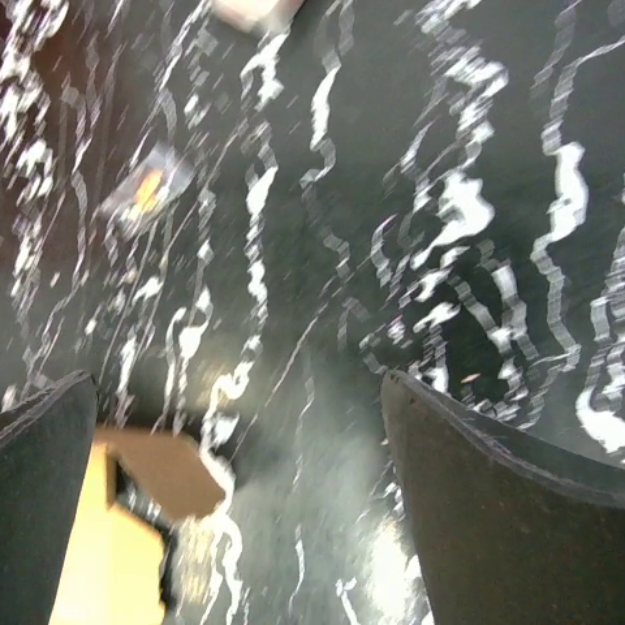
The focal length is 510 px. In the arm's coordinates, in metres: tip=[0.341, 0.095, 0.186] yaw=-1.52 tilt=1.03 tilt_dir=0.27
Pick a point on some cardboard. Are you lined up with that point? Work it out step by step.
Cardboard: at (116, 552)
Going straight down, the gripper lands at: (341, 381)
Offset right in the image ≈ -0.156 m
Offset up in the image ≈ -0.115 m
Image right, in the arm's axes = (cos(yaw), sin(yaw)) = (cos(-1.52), sin(-1.52)) = (0.051, -0.999)
Image up, in the arm's axes = (-sin(yaw), cos(yaw)) = (0.999, 0.051)
Move = offset right × image right + offset up × image up = -0.156 × (0.051, -0.999) + (-0.115) × (0.999, 0.051) = (-0.123, 0.150) m
Goal = tip + move = (0.341, 0.095) + (-0.123, 0.150) = (0.218, 0.245) m
Distance to move = √((-0.123)² + 0.150²) = 0.194 m
Lined up (within 0.02 m)? 0.194 ≥ 0.02, so no
